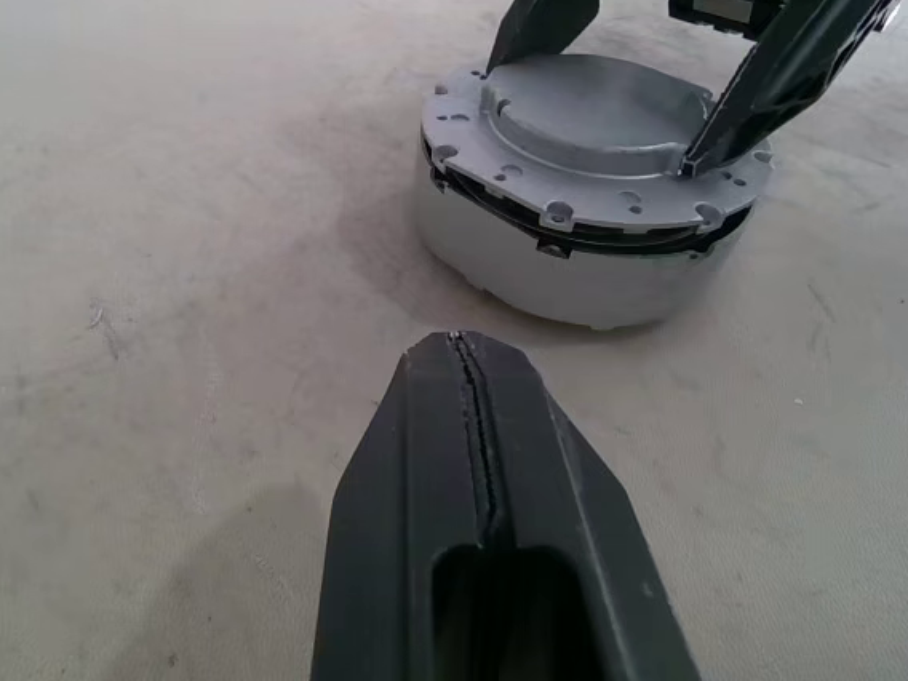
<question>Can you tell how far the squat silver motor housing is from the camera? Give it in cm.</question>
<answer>14.8</answer>
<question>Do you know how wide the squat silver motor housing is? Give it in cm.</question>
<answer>8.3</answer>
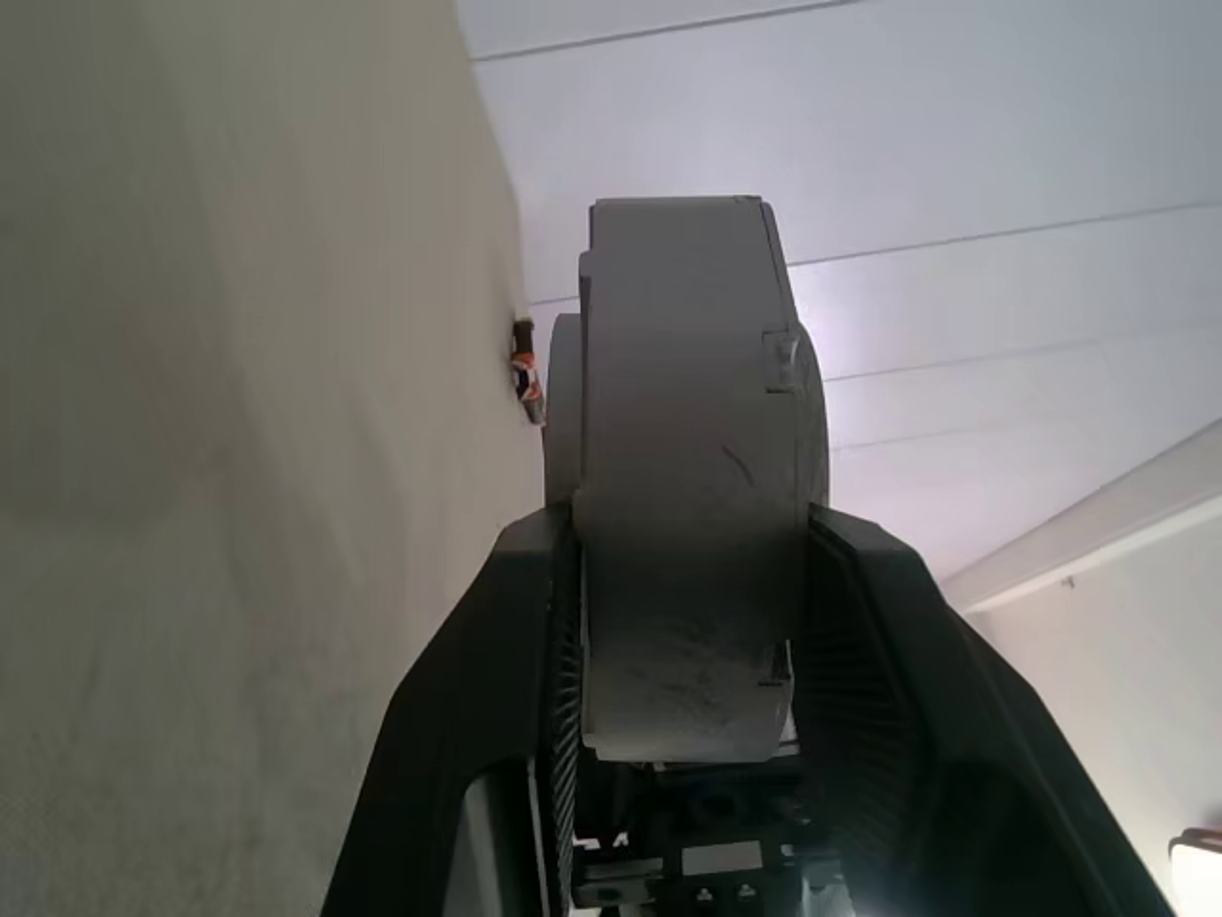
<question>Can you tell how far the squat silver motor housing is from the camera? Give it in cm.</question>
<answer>9.3</answer>
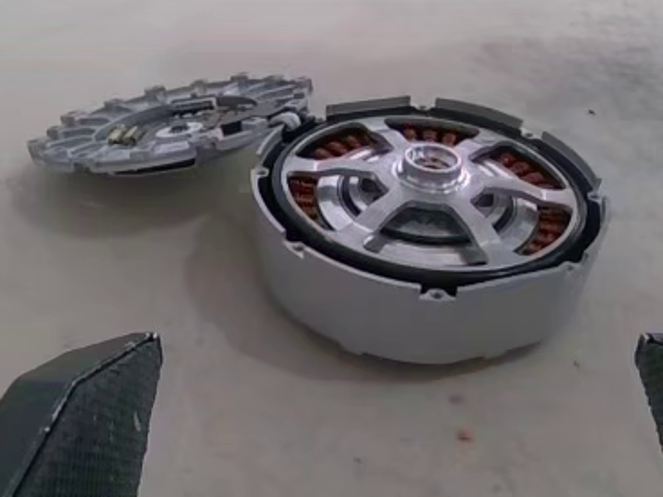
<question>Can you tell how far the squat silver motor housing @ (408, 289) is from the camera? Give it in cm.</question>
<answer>15.8</answer>
